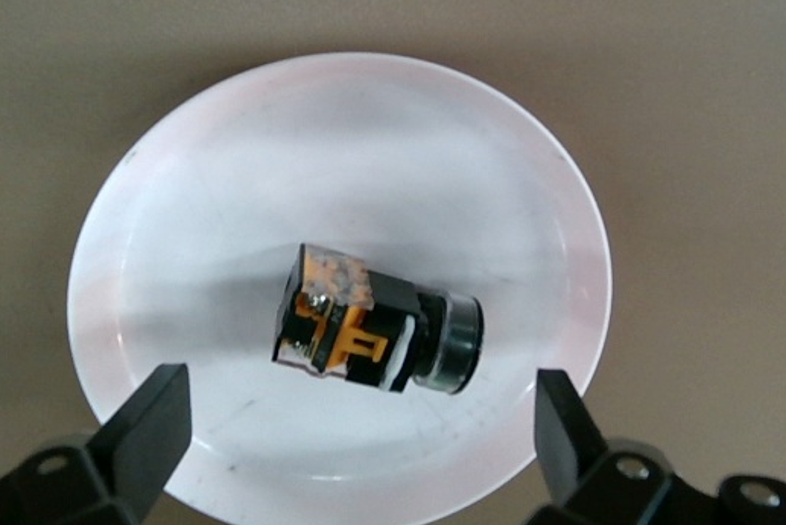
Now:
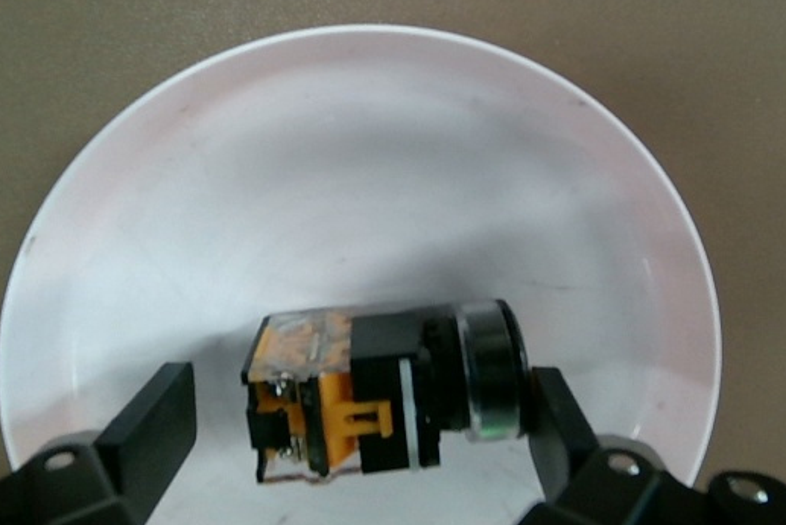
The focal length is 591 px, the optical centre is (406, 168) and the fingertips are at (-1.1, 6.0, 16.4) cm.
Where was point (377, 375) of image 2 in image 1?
[389, 319]
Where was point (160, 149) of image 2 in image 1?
[239, 106]
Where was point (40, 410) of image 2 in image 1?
[95, 284]
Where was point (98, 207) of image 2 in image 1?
[180, 138]
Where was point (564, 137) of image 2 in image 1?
[540, 177]
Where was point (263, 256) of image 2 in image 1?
[293, 203]
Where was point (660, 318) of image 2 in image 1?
[567, 317]
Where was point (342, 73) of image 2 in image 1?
[394, 87]
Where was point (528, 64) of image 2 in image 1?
[532, 120]
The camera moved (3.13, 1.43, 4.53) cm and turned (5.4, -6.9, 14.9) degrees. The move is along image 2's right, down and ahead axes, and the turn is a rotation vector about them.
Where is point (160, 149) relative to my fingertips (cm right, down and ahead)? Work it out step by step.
In image 1: (239, 106)
Lens distortion: small
Corrected for the turn = (239, 106) rotated by (-5.4, 6.9, -14.9) degrees = (310, 197)
Shift in x = 310 - 160 = 150 px
Pixels from centre = 310 - 406 = -96 px
Depth = (focal length * move right - pixels from centre * move ahead) / shift = (591 * 3.13 - (-96) * 4.53) / 150 = (1849.83 - (-434.88)) / 150 = 2284.71 / 150 = 15.2 cm
Right of the camera = (x - centre x) * depth / focal length = (160 - 406) * 15.2 / 591 = -6.3 cm
Down from the camera = (y - centre y) * depth / focal length = (149 - 168) * 15.2 / 591 = -0.5 cm
Offset = (right, down, depth) - fingertips = (-6.3, -0.5, 15.2) - (-1.1, 6.0, 16.4) = (-5.2, -6.5, -1.2) cm
Would closing now pinch that exact spot? no
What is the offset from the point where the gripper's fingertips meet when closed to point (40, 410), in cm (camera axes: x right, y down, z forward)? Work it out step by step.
In image 1: (95, 284)
Lens distortion: small
Corrected for the turn = (95, 284) rotated by (-5.4, 6.9, -14.9) degrees = (218, 401)
Shift in x = 218 - 40 = 178 px
Pixels from centre = 218 - 406 = -188 px
Depth = (focal length * move right - pixels from centre * move ahead) / shift = (591 * 3.13 - (-188) * 4.53) / 178 = (1849.83 - (-851.64)) / 178 = 2701.47 / 178 = 15.2 cm
Right of the camera ≈ -9.6 cm
Down from the camera ≈ 6.3 cm
Offset = (right, down, depth) - fingertips = (-9.6, 6.3, 15.2) - (-1.1, 6.0, 16.4) = (-8.5, 0.3, -1.2) cm
Would closing now pinch that exact spot? no
